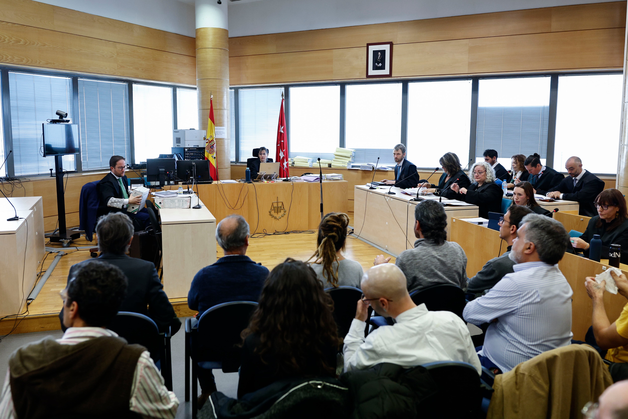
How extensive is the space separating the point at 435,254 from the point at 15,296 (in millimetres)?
3197

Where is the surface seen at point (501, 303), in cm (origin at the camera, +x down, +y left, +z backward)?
(42, -84, -212)

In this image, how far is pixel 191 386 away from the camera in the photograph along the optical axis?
286cm

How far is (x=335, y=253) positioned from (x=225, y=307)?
2.26 ft

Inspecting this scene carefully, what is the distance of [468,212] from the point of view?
200 inches

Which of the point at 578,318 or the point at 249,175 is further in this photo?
the point at 249,175

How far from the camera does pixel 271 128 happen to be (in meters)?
9.16

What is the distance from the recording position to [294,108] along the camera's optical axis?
9094 millimetres

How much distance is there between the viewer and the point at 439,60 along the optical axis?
7.81 m

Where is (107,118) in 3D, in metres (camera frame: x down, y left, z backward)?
(-1.52, 3.44, -7.85)

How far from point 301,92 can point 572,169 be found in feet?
16.2

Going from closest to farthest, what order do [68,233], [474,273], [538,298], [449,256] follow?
[538,298] < [449,256] < [474,273] < [68,233]

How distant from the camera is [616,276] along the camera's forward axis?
2.37 metres

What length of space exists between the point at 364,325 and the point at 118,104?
294 inches

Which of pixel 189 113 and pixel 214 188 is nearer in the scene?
pixel 214 188

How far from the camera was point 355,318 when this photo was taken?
2.02m

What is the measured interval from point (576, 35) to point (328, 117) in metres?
4.21

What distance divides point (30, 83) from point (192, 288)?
5.98 metres

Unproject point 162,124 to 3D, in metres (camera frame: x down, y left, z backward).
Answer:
(-1.58, 2.82, -8.76)

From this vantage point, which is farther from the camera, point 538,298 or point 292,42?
point 292,42

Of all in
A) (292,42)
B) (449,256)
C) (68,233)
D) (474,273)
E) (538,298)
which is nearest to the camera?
(538,298)

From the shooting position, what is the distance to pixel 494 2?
747 centimetres

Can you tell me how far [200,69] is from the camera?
8.32 meters
